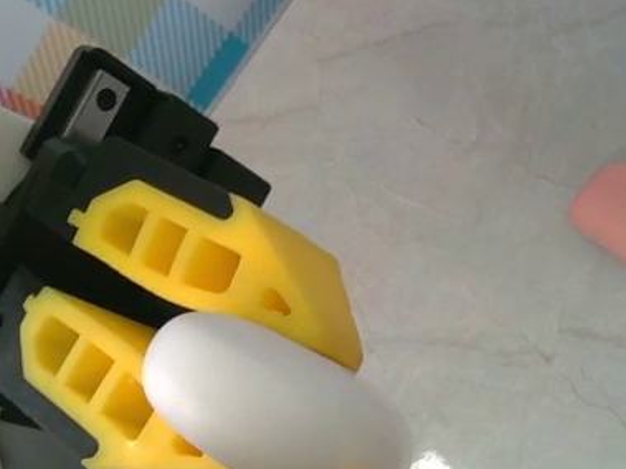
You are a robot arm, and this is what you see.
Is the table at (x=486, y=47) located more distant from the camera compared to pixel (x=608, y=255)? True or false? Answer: True
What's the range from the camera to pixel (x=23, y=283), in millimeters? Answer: 141 millimeters
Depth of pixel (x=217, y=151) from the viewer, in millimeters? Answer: 187 millimeters
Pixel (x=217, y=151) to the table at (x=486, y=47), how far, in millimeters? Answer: 348 millimeters
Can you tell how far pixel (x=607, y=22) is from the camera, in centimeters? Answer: 43.2 centimeters
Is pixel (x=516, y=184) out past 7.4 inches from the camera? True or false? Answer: True
